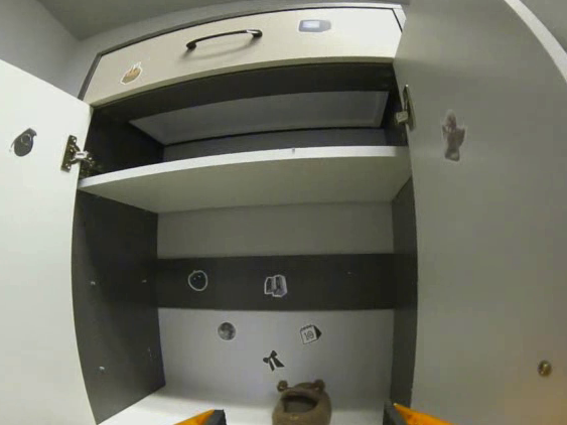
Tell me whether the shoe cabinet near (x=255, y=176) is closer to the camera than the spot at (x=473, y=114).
no

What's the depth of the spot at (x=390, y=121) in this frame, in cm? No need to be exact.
50 centimeters

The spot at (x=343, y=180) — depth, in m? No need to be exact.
0.48 meters

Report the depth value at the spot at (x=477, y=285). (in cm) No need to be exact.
17 centimeters

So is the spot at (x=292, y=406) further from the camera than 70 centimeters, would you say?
no

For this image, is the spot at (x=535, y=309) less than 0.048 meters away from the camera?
no

